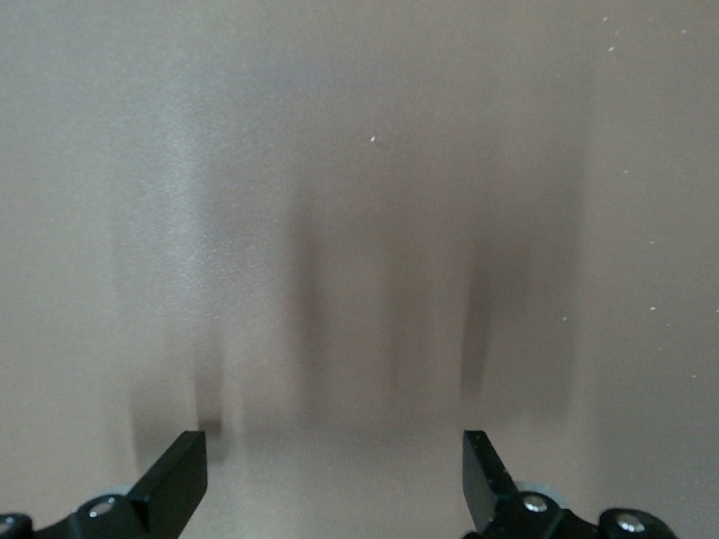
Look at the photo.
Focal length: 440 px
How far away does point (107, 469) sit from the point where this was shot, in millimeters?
148 millimeters
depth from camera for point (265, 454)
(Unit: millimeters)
154 millimeters
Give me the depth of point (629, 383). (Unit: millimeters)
166 millimeters
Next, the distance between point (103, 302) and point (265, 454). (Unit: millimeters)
75 millimeters
